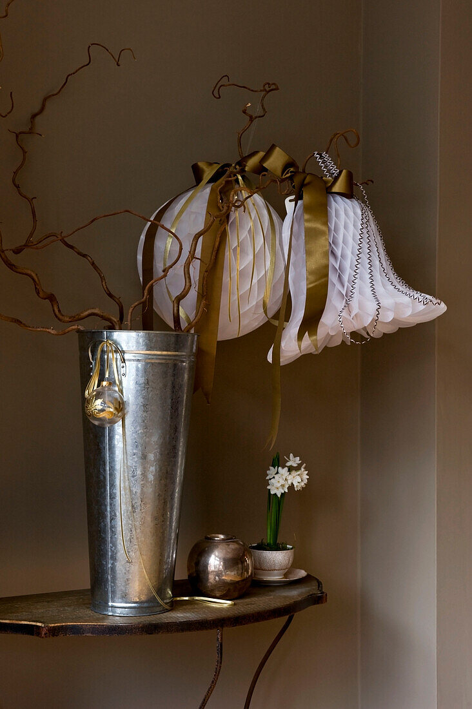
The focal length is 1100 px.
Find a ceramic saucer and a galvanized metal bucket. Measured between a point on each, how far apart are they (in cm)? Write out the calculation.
Ceramic saucer: pixel (284, 579), depth ≈ 177.0 cm
Galvanized metal bucket: pixel (138, 470), depth ≈ 154.5 cm
Offset in the image plane ≈ 29.3 cm
Depth offset = 177.0 - 154.5 = 22.5 cm
Total distance = √(offset in the image plane² + depth offset²) = √(29.3² + 22.5²) = 36.9 cm
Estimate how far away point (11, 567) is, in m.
1.743
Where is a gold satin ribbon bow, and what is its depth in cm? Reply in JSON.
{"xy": [314, 255], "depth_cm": 168.4}
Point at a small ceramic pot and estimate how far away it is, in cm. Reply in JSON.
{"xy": [220, 566], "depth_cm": 162.8}
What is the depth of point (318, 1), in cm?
210.0
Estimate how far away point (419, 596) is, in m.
1.964
